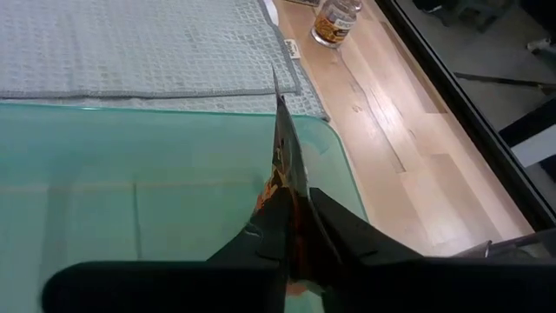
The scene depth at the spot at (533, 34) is 136.6 inches.
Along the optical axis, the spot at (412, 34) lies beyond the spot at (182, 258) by 9.1 inches.
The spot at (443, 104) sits 14.0 inches from the camera.
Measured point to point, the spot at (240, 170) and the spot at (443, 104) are 11.4 inches apart.
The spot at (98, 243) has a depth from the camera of 6.2 inches.
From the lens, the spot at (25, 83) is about 7.4 inches away.
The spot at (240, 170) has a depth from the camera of 8.3 inches.
